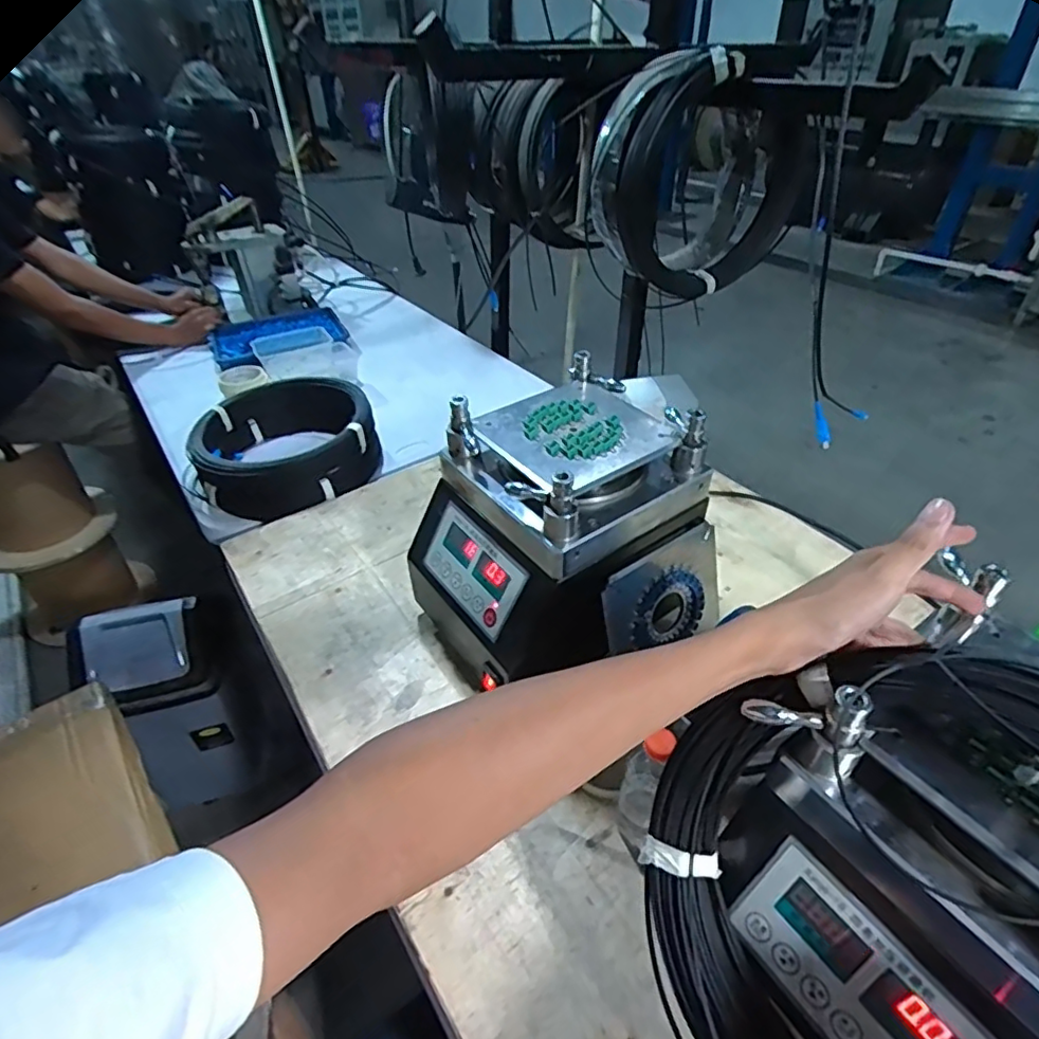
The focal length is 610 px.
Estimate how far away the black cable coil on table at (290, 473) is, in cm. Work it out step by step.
Endpoints: (197, 480), (373, 414)
Physical size: about 33.1 cm
Size in pixels = sqrt((373 - 197)^2 + (480 - 414)^2) = 188 px
Depth = focal length * physical size / size in pixels = 610 * 33.1 / 188 = 107.4 cm
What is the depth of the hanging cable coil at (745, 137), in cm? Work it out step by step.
Endpoints: (691, 48), (691, 301)
Physical size: about 38.4 cm
Size in pixels = 301 - 48 = 253 px
Depth = focal length * physical size / size in pixels = 610 * 38.4 / 253 = 92.6 cm
